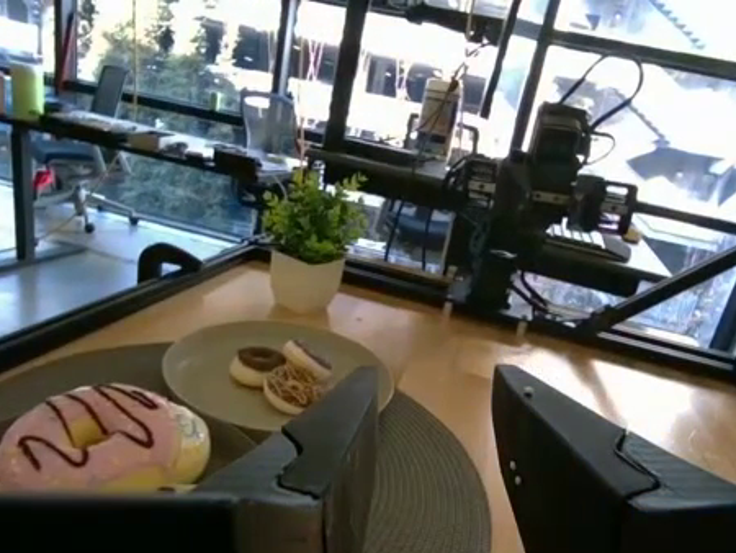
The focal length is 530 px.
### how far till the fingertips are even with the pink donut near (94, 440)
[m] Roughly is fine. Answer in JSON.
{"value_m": 0.12}

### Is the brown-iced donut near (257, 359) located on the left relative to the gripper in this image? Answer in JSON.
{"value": true}

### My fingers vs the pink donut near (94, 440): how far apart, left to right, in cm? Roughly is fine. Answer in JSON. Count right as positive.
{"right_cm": -15}

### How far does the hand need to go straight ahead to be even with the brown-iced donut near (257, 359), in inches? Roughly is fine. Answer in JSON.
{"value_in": 13}

